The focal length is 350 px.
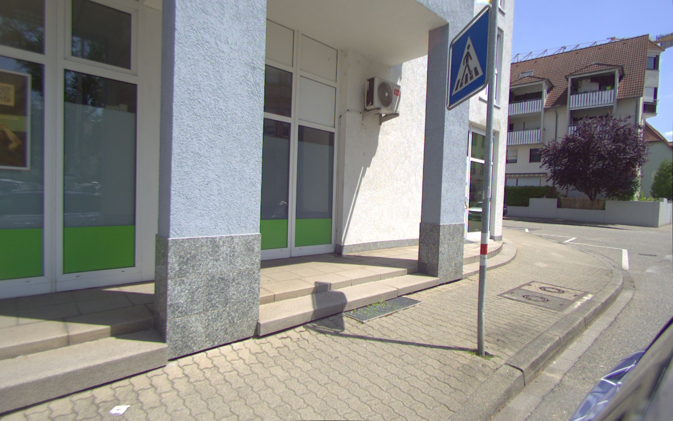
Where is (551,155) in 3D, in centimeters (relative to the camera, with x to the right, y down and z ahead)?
(1693, -376, 2689)

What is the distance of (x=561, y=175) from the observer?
25.5 m

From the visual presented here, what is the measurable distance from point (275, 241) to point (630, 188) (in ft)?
90.0

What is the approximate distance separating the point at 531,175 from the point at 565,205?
5.52 metres

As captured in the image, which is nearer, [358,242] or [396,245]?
[358,242]

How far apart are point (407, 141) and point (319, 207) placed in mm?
2685

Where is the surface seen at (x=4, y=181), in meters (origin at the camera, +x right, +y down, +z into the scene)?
(-3.03, -0.22, 3.22)

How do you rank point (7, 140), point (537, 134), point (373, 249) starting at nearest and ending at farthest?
point (7, 140), point (373, 249), point (537, 134)

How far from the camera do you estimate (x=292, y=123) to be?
5763 mm

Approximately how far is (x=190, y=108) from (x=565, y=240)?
15092 mm

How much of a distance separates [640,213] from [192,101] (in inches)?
1220

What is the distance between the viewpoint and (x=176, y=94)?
2.68 meters

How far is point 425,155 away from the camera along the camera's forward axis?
5613 mm

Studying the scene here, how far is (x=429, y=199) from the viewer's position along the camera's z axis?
5564mm

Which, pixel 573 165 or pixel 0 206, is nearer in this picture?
pixel 0 206

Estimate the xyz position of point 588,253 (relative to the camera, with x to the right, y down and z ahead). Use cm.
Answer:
(738, 131, 1002)

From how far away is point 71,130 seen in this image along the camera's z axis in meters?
3.57

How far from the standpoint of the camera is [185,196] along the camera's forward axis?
9.09 ft

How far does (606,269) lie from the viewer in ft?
24.0

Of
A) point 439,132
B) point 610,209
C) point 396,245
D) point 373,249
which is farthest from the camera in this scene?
point 610,209

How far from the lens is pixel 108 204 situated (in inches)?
150

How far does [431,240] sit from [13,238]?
201 inches

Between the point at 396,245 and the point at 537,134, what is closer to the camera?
the point at 396,245
